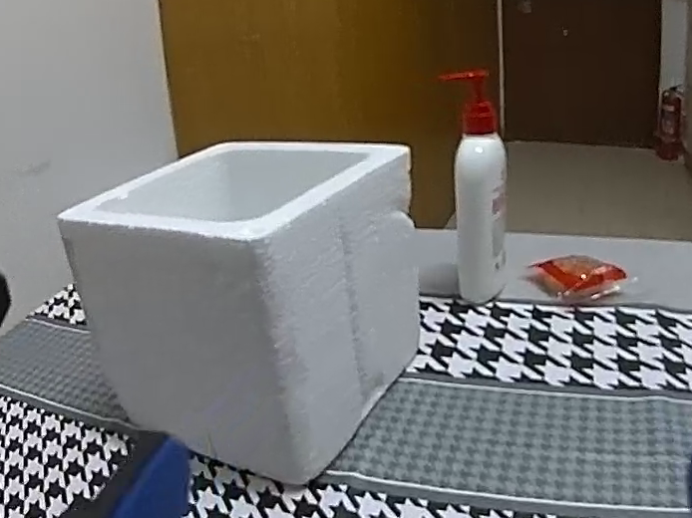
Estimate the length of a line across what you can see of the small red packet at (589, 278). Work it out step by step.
Actual size: about 8.8 cm
Opposite edges: (534, 278), (629, 278)
Apparent size = 629 - 534 = 95 px
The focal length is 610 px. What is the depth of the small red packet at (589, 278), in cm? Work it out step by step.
Distance = focal length * actual size / apparent size = 610 * 8.8 / 95 = 56.5 cm
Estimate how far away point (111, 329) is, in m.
0.35
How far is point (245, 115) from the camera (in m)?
1.67
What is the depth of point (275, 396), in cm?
31.0
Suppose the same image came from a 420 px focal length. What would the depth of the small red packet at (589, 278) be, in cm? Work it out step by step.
Distance = focal length * actual size / apparent size = 420 * 8.8 / 95 = 38.9 cm
